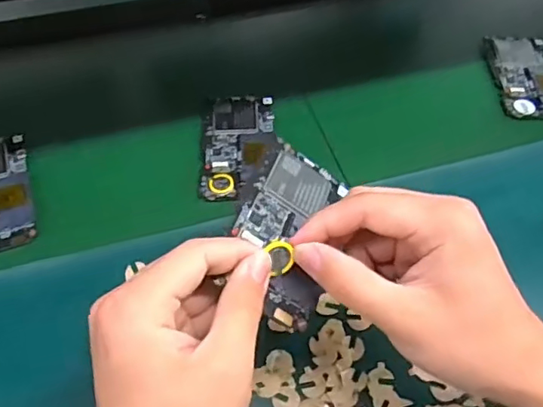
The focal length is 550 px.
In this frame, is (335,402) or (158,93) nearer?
(335,402)

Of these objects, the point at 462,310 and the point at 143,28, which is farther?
the point at 143,28

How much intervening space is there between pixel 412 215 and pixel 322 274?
5.5 centimetres

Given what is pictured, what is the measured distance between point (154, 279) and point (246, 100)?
1.027 feet

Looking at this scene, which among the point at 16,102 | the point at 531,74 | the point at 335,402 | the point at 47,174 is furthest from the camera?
the point at 16,102

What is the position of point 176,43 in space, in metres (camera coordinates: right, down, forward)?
(-0.123, -0.209, 0.722)

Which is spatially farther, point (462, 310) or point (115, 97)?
point (115, 97)

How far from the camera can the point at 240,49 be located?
29.28 inches

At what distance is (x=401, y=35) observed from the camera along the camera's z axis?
31.83 inches

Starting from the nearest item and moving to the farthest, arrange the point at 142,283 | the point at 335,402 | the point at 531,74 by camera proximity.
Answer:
the point at 142,283 < the point at 335,402 < the point at 531,74

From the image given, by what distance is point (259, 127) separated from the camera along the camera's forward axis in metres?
0.51

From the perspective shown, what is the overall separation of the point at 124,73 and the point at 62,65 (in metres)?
0.08

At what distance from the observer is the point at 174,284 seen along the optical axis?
255mm

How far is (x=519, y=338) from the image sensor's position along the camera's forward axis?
26.4 cm

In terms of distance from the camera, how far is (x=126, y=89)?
730mm

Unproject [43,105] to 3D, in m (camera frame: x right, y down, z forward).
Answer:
(-0.292, -0.126, 0.714)

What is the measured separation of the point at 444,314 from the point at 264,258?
94mm

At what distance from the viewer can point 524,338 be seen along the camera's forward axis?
10.46 inches

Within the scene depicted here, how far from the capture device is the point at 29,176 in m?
0.47

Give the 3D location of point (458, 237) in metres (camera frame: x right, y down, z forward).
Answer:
(0.090, 0.016, 0.263)

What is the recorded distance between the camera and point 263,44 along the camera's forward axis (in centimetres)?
74.6

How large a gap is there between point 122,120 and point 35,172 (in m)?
0.28

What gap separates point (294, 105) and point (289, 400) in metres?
0.28
